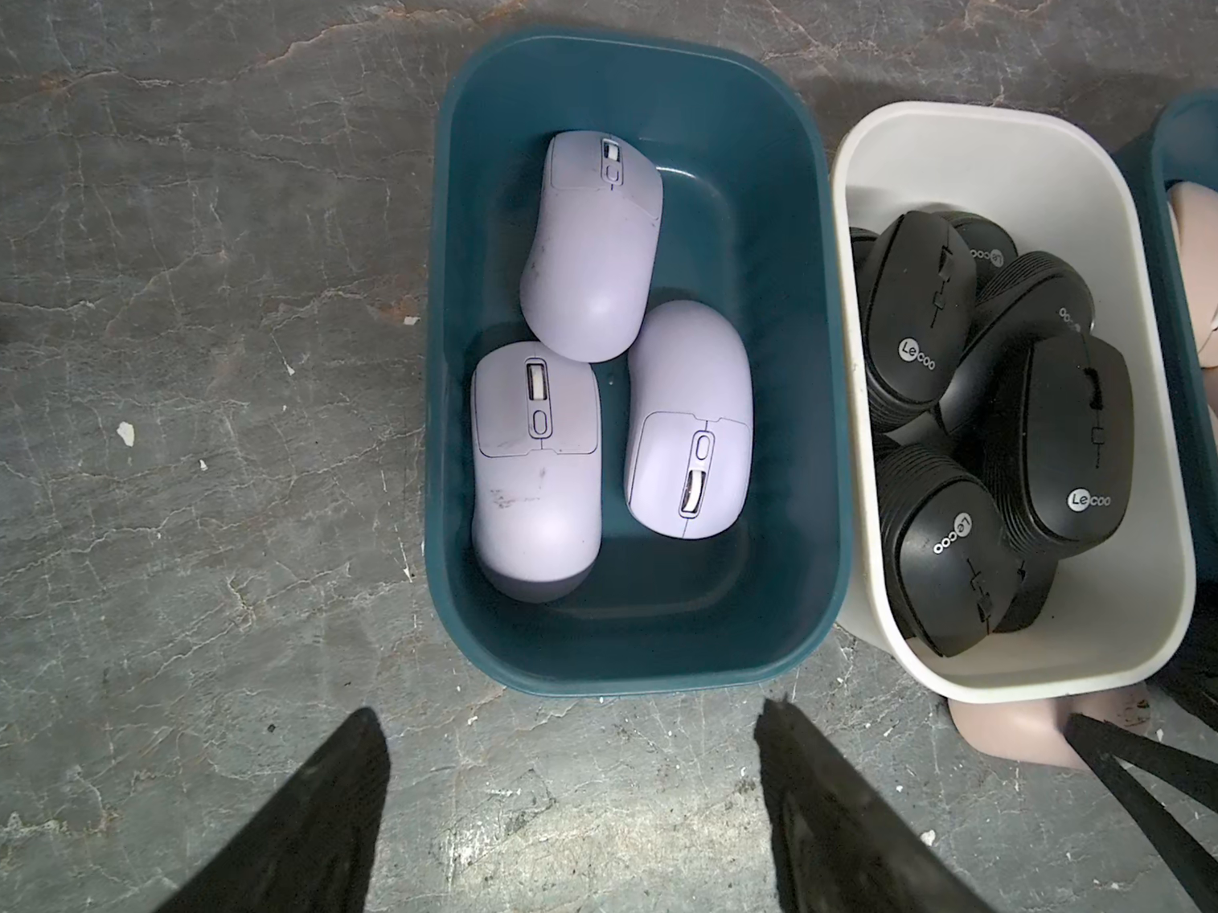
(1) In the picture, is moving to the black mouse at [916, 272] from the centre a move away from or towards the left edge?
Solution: Away from.
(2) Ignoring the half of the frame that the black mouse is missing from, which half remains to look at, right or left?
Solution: Right.
